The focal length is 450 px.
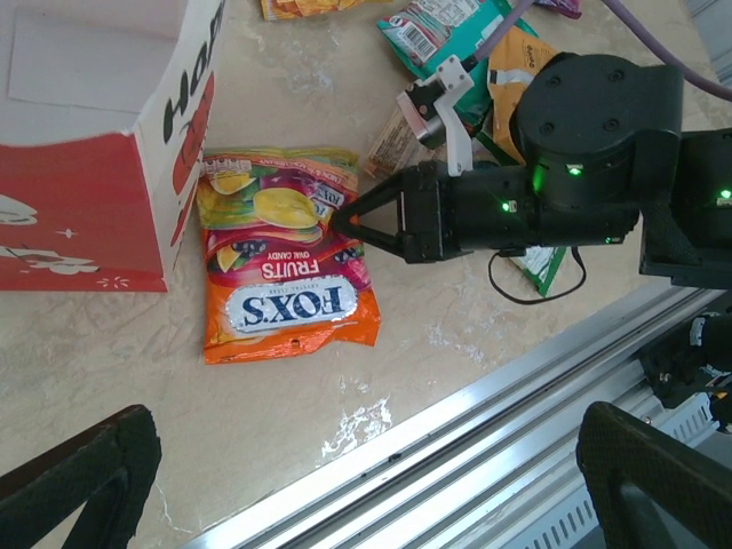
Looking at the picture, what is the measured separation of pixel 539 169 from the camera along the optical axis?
229 millimetres

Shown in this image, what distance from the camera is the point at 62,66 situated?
32.8 cm

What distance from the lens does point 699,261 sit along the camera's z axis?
226mm

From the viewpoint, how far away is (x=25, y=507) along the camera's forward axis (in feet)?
0.20

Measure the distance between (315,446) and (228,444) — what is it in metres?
0.07

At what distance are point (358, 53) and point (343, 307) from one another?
24.4 centimetres

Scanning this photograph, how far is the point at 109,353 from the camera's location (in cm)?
30.7

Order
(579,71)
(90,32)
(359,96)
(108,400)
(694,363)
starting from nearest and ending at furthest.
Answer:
(579,71), (108,400), (90,32), (359,96), (694,363)

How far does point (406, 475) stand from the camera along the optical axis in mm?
368

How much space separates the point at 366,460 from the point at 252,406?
10.2cm

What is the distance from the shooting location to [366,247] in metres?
0.39

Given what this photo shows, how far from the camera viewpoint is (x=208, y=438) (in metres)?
0.32

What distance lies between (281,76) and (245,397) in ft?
0.89

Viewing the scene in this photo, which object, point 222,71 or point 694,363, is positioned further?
point 694,363

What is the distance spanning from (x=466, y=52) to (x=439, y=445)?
0.36m

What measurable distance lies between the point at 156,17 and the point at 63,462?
1.289ft

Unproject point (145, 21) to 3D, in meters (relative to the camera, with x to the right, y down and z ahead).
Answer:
(-0.174, -0.202, 0.355)

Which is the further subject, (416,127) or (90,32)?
(90,32)

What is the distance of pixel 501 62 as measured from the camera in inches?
16.26

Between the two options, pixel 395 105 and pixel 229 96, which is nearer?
pixel 229 96

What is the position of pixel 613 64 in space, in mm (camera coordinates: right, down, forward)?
(118, -97, 206)

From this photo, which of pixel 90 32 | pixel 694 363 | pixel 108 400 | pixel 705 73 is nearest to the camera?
pixel 108 400

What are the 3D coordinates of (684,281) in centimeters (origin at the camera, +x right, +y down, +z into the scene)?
(17.2, 0.6, 23.5)
